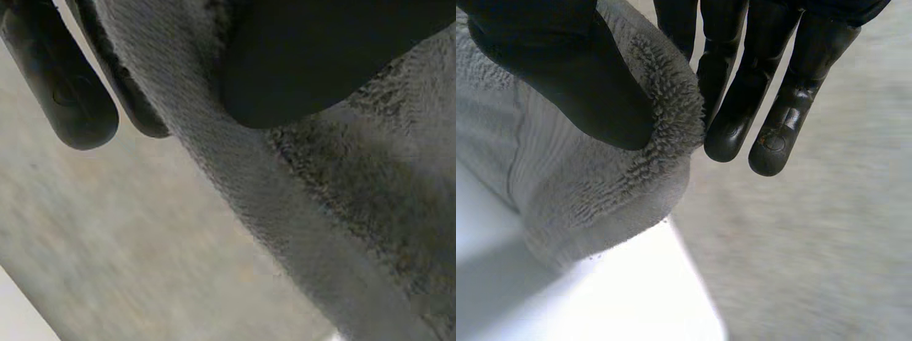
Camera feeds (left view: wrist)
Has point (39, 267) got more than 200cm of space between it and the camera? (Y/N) N.
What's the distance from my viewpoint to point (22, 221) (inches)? Around 27.1in.
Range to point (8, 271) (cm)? Around 68.6cm.
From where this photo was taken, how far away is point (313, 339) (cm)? Around 71.6cm.
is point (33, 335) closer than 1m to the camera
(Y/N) Y.
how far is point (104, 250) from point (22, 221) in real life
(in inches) Around 4.9in.
